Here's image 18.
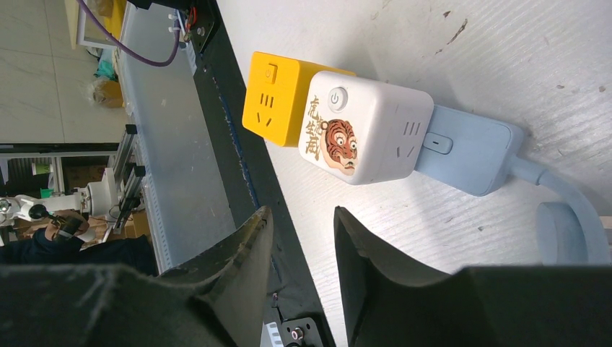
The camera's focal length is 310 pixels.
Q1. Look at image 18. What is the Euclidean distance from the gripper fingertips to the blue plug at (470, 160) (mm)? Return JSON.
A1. {"estimate_mm": 101}

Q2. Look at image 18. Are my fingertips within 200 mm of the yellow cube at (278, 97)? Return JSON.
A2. {"estimate": true}

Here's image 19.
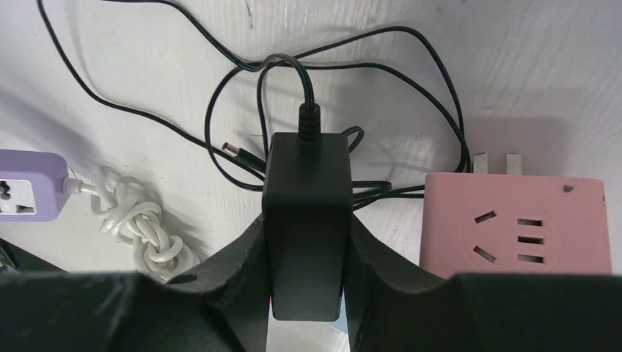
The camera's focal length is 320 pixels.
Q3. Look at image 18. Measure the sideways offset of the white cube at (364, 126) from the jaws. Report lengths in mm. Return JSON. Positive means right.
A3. {"right_mm": 31}

